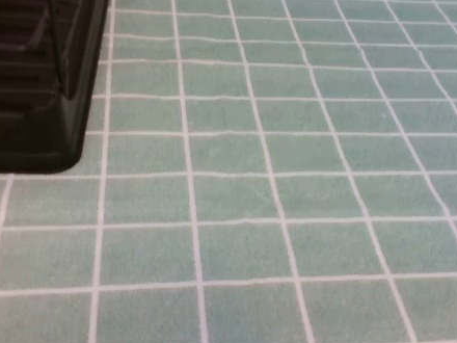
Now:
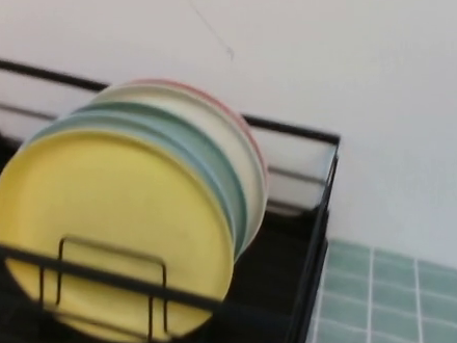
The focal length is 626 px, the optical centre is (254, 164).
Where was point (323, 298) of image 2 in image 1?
[116, 15]
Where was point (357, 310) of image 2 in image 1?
[160, 21]
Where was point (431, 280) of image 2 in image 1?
out of view
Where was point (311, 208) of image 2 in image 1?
out of view
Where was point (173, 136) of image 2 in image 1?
out of view
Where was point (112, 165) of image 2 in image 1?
out of view
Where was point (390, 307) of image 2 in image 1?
[198, 12]
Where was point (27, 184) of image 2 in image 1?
out of view
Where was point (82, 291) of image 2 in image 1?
out of view
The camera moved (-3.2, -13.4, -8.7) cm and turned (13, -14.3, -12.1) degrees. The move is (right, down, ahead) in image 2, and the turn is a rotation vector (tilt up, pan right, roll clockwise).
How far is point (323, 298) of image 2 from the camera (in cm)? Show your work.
Match in image 1: (116, 15)
Lens distortion: small
With the camera's turn undone = (116, 15) rotated by (-13, 14.3, 12.1) degrees = (293, 153)
Parallax in y = 153 - 298 = -145 px
Pixels from centre = 153 - 164 = -11 px
Depth = (focal length * move down - pixels from centre * move ahead) / parallax = (626 * (-13.4) - (-11) * (-8.7)) / (-145) = (-8388.4 - 95.7) / (-145) = -8484.1 / (-145) = 58.5 cm
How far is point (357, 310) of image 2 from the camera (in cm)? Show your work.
Match in image 1: (160, 21)
Lens distortion: small
With the camera's turn undone = (160, 21) rotated by (-13, 14.3, 12.1) degrees = (333, 166)
Parallax in y = 166 - 310 = -144 px
Pixels from centre = 166 - 164 = 2 px
Depth = (focal length * move down - pixels from centre * move ahead) / parallax = (626 * (-13.4) - 2 * (-8.7)) / (-144) = (-8388.4 - (-17.4)) / (-144) = -8371 / (-144) = 58.1 cm
